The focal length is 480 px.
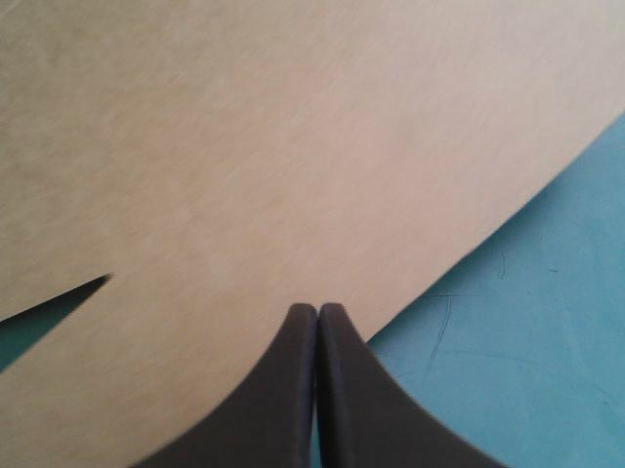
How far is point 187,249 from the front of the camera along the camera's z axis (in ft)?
0.83

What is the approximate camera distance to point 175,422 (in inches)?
8.59

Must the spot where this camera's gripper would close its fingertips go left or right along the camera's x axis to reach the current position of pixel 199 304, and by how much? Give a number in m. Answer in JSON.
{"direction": "left", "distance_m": 0.057}

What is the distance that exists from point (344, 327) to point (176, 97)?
0.22 m

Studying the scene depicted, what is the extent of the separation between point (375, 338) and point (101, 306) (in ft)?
0.45

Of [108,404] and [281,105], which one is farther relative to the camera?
[281,105]

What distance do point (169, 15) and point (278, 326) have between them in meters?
0.21

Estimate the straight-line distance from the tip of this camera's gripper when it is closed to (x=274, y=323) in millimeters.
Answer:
118

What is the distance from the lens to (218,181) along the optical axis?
0.881ft

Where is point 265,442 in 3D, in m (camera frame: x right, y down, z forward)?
(-0.006, 0.031, 0.064)

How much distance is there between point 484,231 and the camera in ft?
0.84

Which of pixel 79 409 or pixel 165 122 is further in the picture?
pixel 165 122

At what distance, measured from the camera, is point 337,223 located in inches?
10.19

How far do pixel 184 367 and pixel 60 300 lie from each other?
72 millimetres

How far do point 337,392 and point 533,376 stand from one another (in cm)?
18.2

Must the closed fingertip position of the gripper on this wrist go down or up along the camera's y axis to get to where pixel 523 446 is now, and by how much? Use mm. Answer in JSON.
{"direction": "down", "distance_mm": 71}

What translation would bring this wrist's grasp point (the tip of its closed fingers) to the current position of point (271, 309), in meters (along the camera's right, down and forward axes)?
(-0.021, 0.017, 0.118)

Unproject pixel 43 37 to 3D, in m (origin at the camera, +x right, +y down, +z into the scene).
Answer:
(-0.167, -0.109, 0.304)

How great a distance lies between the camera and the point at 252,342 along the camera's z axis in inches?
9.17

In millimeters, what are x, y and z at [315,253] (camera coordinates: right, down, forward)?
(2, 22, 252)

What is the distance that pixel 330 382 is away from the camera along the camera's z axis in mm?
84

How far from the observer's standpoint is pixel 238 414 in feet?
0.24

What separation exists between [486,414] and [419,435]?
17.5 cm

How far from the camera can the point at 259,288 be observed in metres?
0.24

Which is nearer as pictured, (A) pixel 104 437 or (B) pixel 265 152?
(A) pixel 104 437
